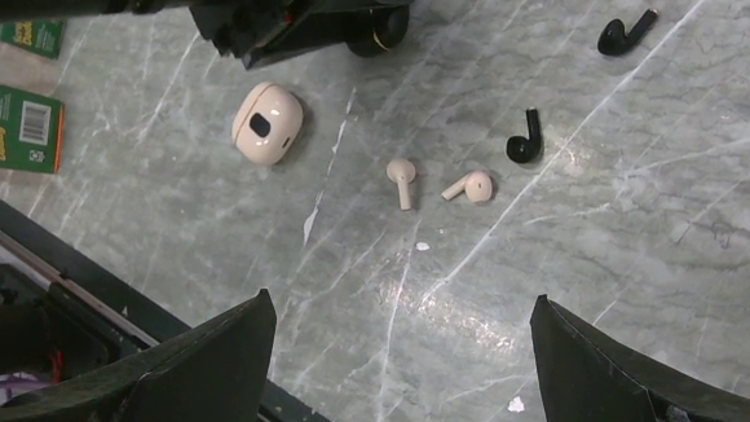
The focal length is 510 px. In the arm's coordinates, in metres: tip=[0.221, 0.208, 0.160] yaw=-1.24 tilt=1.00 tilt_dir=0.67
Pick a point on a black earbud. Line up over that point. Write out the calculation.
Black earbud: pixel (523, 149)
Spot straight below the gripper: (536, 289)
Offset right in the image ≈ -0.004 m
Offset up in the image ≈ 0.077 m
Image right, in the arm's axes = (cos(yaw), sin(yaw)) = (cos(-1.24), sin(-1.24)) = (0.325, -0.946)
Image up, in the arm's axes = (-sin(yaw), cos(yaw)) = (0.946, 0.325)
Move = offset right · image right + offset up · image up = -0.004 · (0.325, -0.946) + 0.077 · (0.946, 0.325) = (0.072, 0.029) m
New position = tip + move = (0.221, 0.208) + (0.072, 0.029) = (0.293, 0.237) m
Distance to move = √(0.072² + 0.029²) = 0.078 m
Lined up to begin with (within 0.02 m)? 0.078 ≥ 0.02, so no
